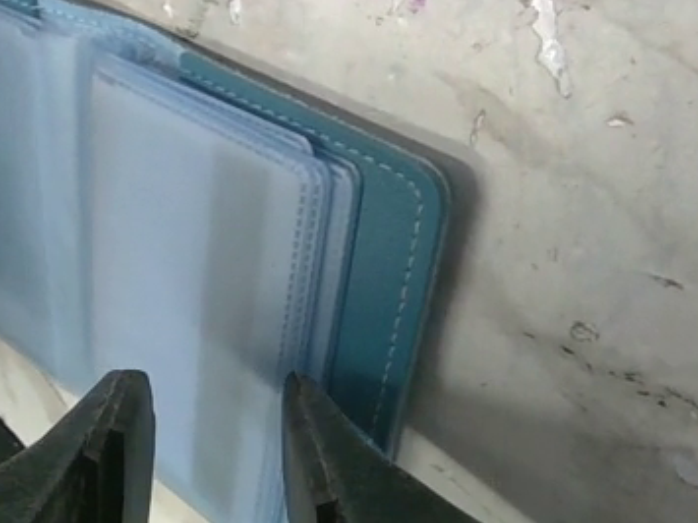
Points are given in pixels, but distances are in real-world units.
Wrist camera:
Give me the direct distance from the spot at (x=394, y=282) to the spot at (x=274, y=437). A rough figure will do. Tell me briefly. -> Estimated: 0.05 m.
Tell me how far into the scene the spot at (x=274, y=437) sits, measured from the camera. A rough figure will do. Answer in a sentence. -> The depth is 0.16 m.
dist the spot at (x=606, y=409) to the spot at (x=128, y=246)? A rough figure will do. Answer in a sentence. -> I get 0.10 m.
Which is farther away in this picture, the spot at (x=128, y=246) or the spot at (x=689, y=150)? Answer in a sentence. -> It's the spot at (x=128, y=246).
Taking depth into account, what's the distance between the spot at (x=79, y=274) and the spot at (x=689, y=150)? A rough figure will do. Tell me briefly. -> Around 0.13 m.
Out of the spot at (x=512, y=223) and the spot at (x=79, y=274), which one is the farther away? Answer in a sentence. -> My answer is the spot at (x=79, y=274).
